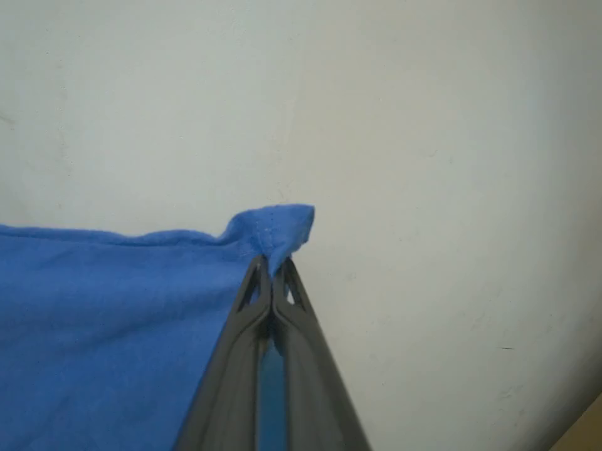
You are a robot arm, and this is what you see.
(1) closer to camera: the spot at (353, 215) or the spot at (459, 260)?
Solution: the spot at (353, 215)
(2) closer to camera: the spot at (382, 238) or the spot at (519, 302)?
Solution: the spot at (382, 238)
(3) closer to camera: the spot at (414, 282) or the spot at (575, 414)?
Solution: the spot at (414, 282)
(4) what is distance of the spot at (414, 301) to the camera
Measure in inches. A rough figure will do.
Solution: 18 inches
